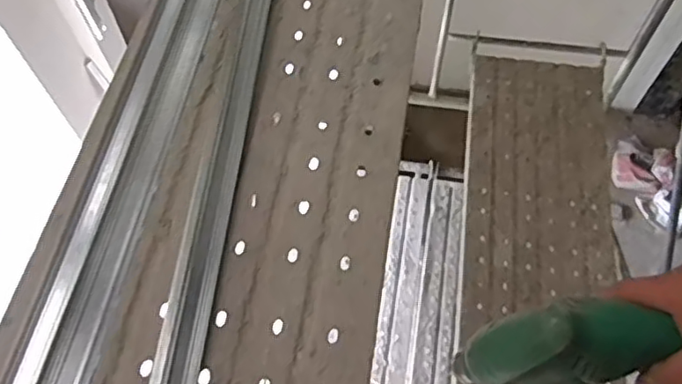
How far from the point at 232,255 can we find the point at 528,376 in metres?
0.371

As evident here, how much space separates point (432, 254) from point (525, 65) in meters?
0.901

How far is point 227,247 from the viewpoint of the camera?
28.10 inches

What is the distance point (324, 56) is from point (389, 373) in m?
1.614

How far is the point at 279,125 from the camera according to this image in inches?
30.96

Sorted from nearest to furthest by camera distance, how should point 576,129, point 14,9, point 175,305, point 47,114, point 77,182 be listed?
point 175,305 → point 77,182 → point 576,129 → point 14,9 → point 47,114

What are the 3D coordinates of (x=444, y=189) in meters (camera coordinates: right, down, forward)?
(0.429, -0.013, 2.504)

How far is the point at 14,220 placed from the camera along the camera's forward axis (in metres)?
2.464

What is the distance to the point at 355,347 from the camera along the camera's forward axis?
0.670m

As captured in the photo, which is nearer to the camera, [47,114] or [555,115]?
[555,115]

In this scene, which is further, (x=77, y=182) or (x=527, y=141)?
(x=527, y=141)

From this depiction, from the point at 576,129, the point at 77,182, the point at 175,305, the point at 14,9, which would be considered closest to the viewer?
the point at 175,305

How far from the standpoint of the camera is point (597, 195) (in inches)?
63.44

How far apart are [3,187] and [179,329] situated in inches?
83.43

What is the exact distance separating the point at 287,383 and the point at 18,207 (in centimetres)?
220.0

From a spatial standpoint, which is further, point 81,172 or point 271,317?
point 81,172

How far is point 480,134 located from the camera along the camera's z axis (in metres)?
1.700

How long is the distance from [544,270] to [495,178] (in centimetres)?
27.0

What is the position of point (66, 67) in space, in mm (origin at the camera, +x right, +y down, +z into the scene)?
(-1130, -523, 2588)

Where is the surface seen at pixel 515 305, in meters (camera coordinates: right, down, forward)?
(0.424, 0.269, 1.499)

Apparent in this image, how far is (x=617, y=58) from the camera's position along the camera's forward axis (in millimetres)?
1807

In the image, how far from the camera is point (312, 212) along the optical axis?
0.734 meters

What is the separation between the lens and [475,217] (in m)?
1.579
